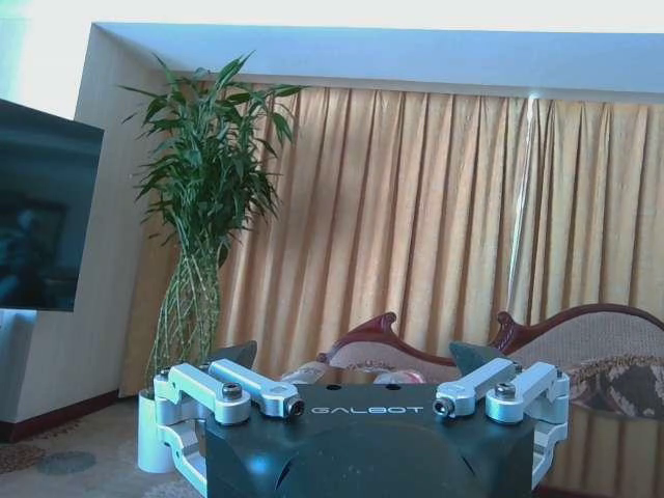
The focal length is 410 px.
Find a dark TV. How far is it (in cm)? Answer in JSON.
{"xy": [49, 153], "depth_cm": 193.8}
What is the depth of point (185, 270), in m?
2.08
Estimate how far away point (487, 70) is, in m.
2.23
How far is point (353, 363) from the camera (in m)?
1.90
